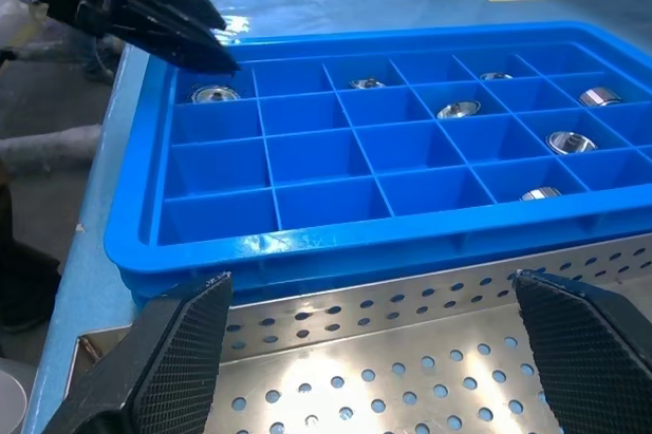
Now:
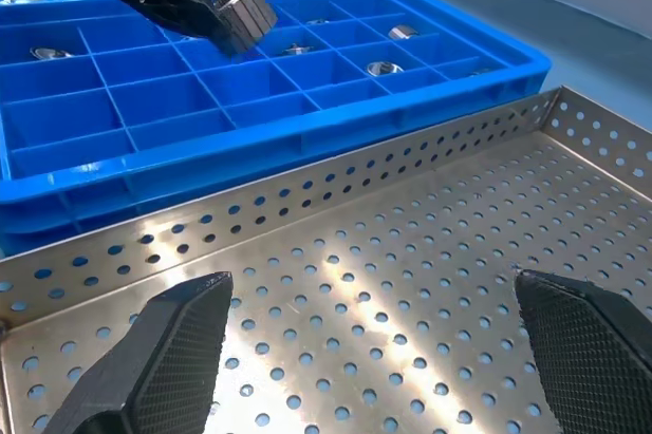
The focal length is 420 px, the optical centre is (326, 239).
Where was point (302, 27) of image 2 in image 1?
[477, 83]
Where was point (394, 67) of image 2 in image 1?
[585, 140]
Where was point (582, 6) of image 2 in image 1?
out of view
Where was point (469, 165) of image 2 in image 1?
out of view
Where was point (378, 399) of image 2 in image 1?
out of view
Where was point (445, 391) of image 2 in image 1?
out of view
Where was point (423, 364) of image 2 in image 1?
out of view
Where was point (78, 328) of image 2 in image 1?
hidden
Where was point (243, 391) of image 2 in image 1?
out of view
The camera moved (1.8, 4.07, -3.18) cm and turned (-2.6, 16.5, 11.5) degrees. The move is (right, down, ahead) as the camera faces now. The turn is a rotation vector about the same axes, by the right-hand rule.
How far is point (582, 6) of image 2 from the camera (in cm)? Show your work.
Same point in image 1: out of view, so can't triangulate
Estimated depth ~ 70.5 cm
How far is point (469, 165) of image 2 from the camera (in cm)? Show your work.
Same point in image 1: out of view, so can't triangulate
Estimated depth ~ 33.8 cm
